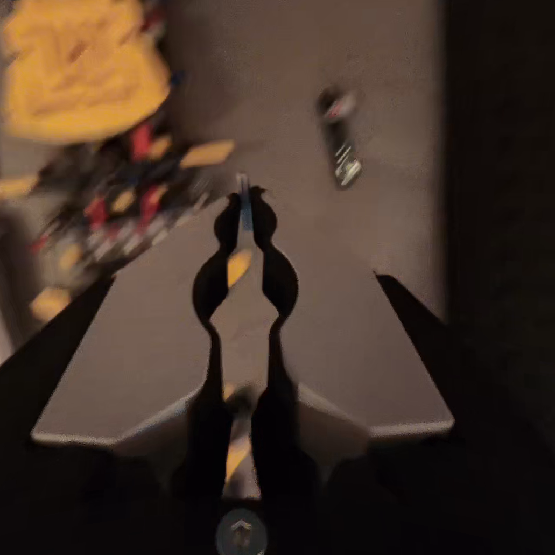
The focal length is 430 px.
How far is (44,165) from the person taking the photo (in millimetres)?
238

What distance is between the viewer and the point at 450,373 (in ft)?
0.256

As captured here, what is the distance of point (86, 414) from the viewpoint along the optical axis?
68mm

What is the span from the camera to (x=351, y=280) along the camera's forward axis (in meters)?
0.097

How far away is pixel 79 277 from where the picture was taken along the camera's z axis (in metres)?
0.230

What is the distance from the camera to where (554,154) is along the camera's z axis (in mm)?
262

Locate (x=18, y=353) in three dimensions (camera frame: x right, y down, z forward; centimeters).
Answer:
(-4.6, 1.3, 7.6)

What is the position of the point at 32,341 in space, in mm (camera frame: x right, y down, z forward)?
(-45, 11, 78)

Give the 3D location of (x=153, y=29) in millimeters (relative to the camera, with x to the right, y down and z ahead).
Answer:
(-62, -124, 199)

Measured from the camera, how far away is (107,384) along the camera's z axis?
7.2 centimetres

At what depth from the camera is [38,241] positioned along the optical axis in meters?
0.232

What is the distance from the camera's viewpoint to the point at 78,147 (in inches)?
8.71
